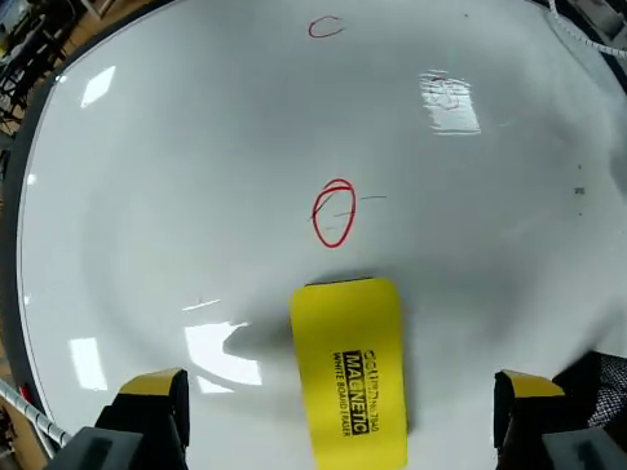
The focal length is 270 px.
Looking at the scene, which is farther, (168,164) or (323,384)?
(168,164)

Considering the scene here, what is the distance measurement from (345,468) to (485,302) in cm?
12.5

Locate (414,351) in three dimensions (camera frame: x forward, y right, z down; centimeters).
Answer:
(13.5, 5.6, 6.5)

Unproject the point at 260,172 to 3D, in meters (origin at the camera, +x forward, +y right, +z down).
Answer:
(0.158, -0.032, -0.038)

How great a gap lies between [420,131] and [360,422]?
173 mm

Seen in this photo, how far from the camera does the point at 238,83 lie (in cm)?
17.3

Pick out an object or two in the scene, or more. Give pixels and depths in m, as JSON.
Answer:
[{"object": "eraser", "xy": [350, 375], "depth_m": 0.109}]

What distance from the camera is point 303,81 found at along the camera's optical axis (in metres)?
0.169

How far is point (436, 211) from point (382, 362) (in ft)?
0.301

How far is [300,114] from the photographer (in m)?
0.164

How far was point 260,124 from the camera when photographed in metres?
0.165

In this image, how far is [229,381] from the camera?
0.450 feet

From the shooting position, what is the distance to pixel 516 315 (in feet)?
0.439

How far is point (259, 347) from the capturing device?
140mm

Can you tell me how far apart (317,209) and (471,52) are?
202 mm

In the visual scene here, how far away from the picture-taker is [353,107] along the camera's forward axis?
0.163 metres

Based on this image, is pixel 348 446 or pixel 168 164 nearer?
pixel 348 446
